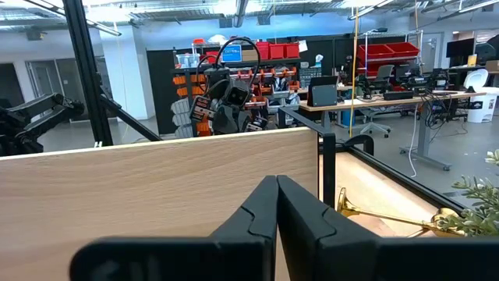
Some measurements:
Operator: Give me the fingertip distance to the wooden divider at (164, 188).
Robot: 170 mm
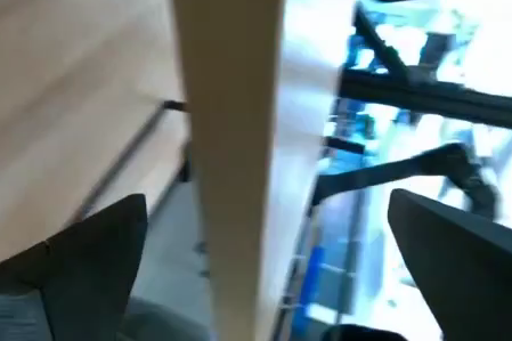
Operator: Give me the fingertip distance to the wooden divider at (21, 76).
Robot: 144 mm
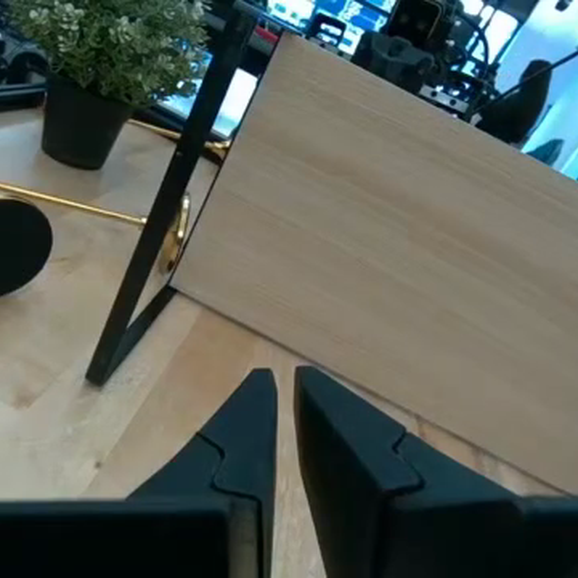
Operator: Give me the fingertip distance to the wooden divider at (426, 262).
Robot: 280 mm
